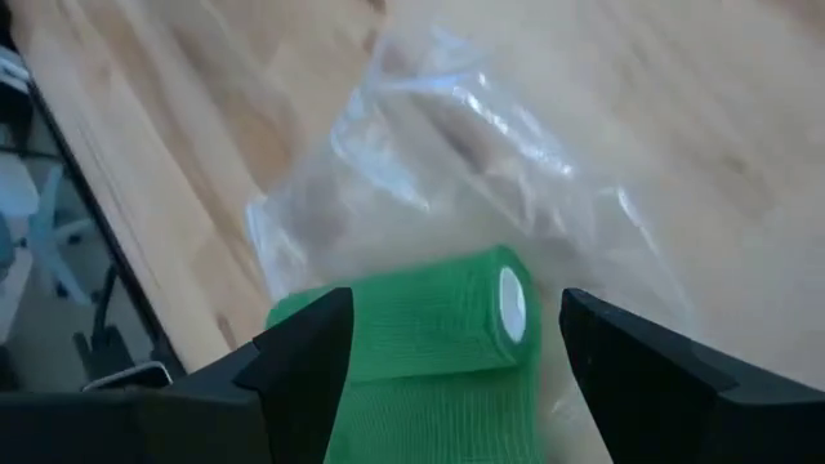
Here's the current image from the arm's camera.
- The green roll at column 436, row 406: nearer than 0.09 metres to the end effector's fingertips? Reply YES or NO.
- YES.
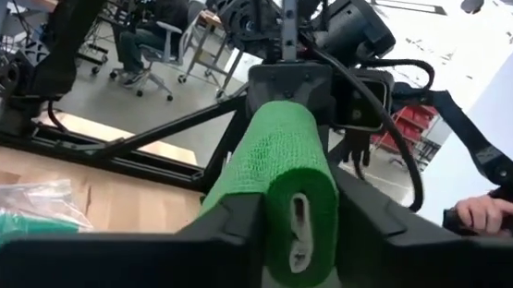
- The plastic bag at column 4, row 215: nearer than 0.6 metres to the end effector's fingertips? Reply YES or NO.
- YES.
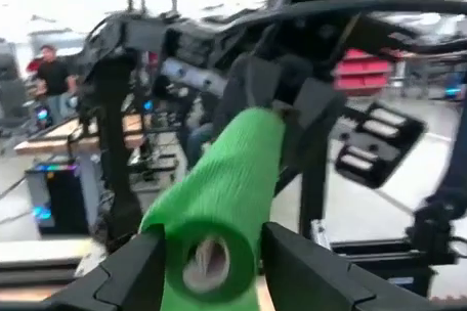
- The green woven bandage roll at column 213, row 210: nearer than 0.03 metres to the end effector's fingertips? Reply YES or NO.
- YES.
